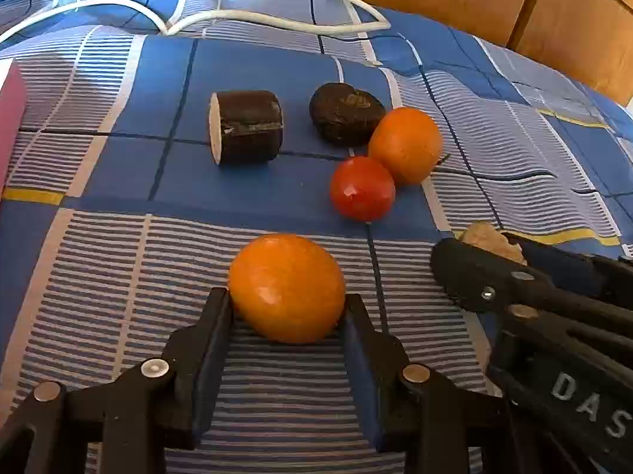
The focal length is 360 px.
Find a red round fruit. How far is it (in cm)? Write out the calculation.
Position in the image: (361, 187)
Edge pixels: (332, 177), (394, 200)
Apparent span = √((394 − 332)² + (200 − 177)²) = 66 px
Physical span ≈ 2.8 cm
Distance from the camera = focal length × physical span ÷ apparent span = 360 × 2.8 ÷ 66 = 15.3 cm
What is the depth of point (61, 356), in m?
0.09
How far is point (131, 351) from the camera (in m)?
0.10
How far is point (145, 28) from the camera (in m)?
0.26
